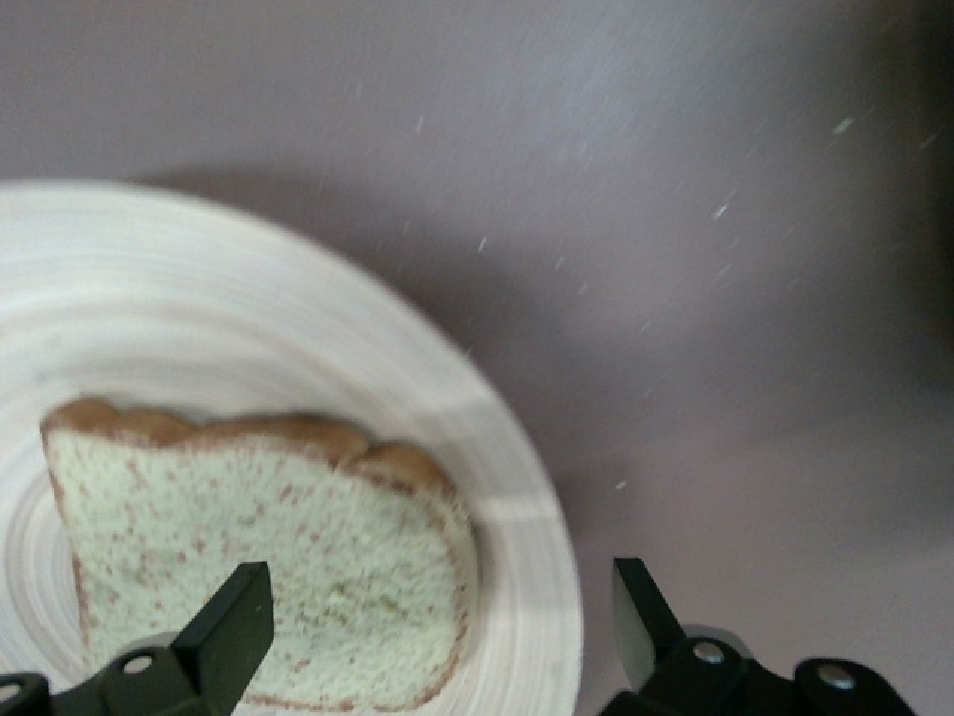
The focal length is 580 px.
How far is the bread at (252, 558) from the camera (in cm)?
19.7
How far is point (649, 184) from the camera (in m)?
0.194
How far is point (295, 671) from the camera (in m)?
0.208
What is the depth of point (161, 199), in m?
0.153
